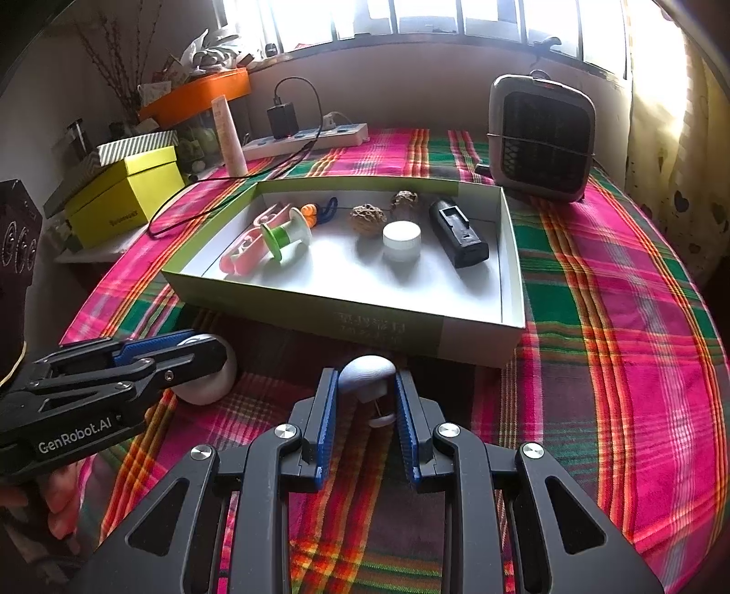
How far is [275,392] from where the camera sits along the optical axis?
144 mm

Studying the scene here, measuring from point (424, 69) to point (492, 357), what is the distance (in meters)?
0.59

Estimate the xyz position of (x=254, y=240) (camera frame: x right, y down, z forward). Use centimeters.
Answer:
(-9.2, -5.7, 22.3)

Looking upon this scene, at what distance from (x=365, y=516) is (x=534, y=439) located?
87 millimetres

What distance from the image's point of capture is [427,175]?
29.7cm

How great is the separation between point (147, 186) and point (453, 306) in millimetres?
516

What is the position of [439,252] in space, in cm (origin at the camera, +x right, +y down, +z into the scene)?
(5.6, -3.9, 19.9)

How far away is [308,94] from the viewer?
1.676 ft

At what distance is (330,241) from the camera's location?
0.23m

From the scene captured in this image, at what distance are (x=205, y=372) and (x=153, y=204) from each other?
441 millimetres

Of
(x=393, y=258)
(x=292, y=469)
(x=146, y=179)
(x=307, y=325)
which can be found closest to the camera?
(x=292, y=469)

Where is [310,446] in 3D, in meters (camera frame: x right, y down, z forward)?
(-0.015, 0.041, 0.074)

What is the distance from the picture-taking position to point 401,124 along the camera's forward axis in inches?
20.48

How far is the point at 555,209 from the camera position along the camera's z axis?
23.0 centimetres

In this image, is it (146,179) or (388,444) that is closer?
(388,444)

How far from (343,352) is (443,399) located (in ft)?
0.20

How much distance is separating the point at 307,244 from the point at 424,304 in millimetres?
110

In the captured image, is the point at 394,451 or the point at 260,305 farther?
the point at 260,305

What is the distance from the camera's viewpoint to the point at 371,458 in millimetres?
115

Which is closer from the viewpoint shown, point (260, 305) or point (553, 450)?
point (553, 450)

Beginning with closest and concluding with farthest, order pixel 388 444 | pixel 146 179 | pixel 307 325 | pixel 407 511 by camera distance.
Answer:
pixel 407 511 → pixel 388 444 → pixel 307 325 → pixel 146 179

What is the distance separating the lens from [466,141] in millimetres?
395

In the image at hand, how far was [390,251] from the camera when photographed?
19.3 centimetres
